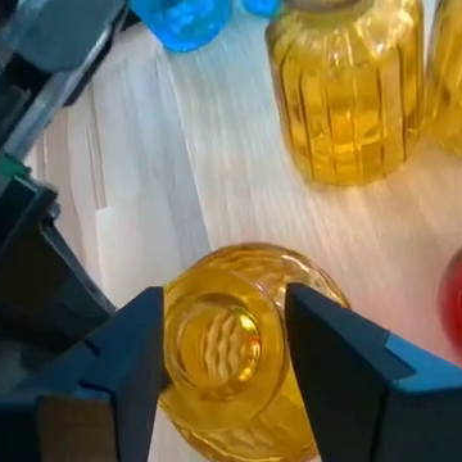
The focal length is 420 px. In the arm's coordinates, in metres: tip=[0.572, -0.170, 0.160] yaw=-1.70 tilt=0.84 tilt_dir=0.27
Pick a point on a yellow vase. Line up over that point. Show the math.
Yellow vase: pixel (232, 406)
Spot straight below the gripper: (239, 310)
Gap right in the picture ≈ -0.004 m
Gap up in the picture ≈ -0.025 m
Picture right, in the arm's axes = (cos(yaw), sin(yaw)) = (cos(-1.70), sin(-1.70)) = (-0.129, -0.992)
Picture up, in the arm's axes = (-sin(yaw), cos(yaw)) = (0.992, -0.129)
Move = gap right × picture right + gap up × picture up = -0.004 × (-0.129, -0.992) + (-0.025) × (0.992, -0.129) = (-0.024, 0.007) m
New position = tip + move = (0.572, -0.170) + (-0.024, 0.007) = (0.548, -0.163) m
Distance to move = √((-0.024)² + 0.007²) = 0.025 m
Lined up before the move (within 0.02 m)? 0.025 ≥ 0.02, so no
